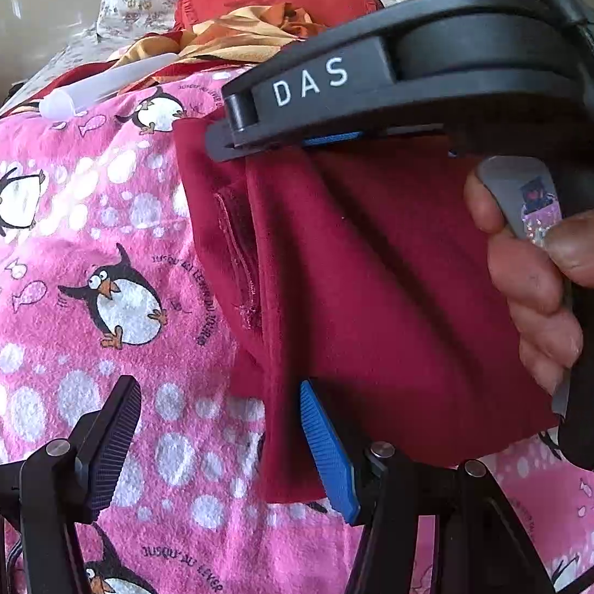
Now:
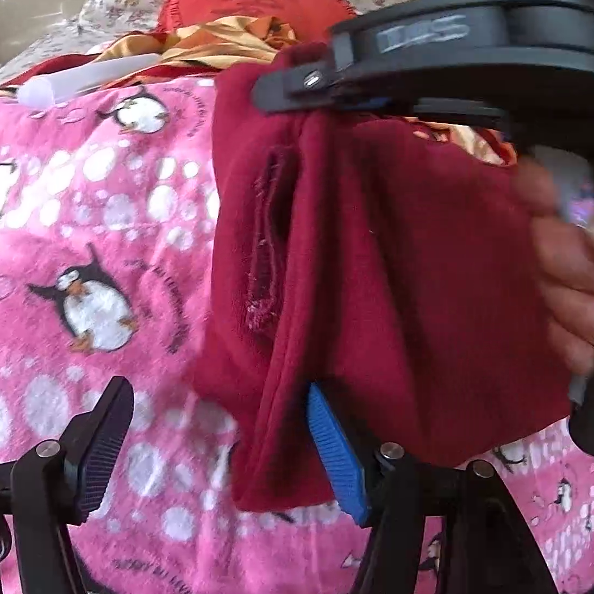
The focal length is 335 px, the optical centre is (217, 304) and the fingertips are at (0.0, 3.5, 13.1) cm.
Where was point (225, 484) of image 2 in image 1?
[255, 472]
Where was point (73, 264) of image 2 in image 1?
[103, 264]
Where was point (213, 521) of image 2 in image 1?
[243, 510]
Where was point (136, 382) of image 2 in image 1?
[165, 374]
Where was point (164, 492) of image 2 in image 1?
[194, 481]
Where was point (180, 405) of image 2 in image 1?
[210, 395]
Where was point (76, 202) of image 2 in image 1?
[102, 206]
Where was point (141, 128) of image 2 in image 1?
[159, 128]
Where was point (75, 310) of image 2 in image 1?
[105, 308]
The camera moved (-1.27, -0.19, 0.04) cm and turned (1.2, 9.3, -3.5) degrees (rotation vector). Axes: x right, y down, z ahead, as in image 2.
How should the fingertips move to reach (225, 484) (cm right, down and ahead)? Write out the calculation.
Match in image 1: (255, 472)
Lens distortion: large, but it has little effect on this depth
With the camera's turn undone = (255, 472) rotated by (-1.2, -9.3, 3.5) degrees = (190, 481)
Parallax in x = 190 - 225 = -35 px
Pixels from centre = 190 - 217 = -27 px
Depth = (focal length * move right - pixels from centre * move ahead) / parallax = (335 * (-1.27) - (-27) * 0.04) / (-35) = (-425.45 - (-1.08)) / (-35) = -424.37 / (-35) = 12.1 cm
Right of the camera: about 0.3 cm
Down from the camera: about 7.2 cm
From the fingertips = (right, down, depth) - fingertips = (0.3, 7.2, 12.1) - (0.0, 3.5, 13.1) = (0.3, 3.7, -1.0) cm
Would closing now pinch that exact spot? no
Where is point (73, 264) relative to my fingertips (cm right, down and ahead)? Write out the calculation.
Match in image 1: (103, 264)
Lens distortion: too large to triangulate
Estimated depth: about 15.1 cm
Right of the camera: about -7.0 cm
Down from the camera: about -2.0 cm
From the fingertips = (right, down, depth) - fingertips = (-7.0, -2.0, 15.1) - (0.0, 3.5, 13.1) = (-7.0, -5.5, 2.0) cm
Would closing now pinch that exact spot? no
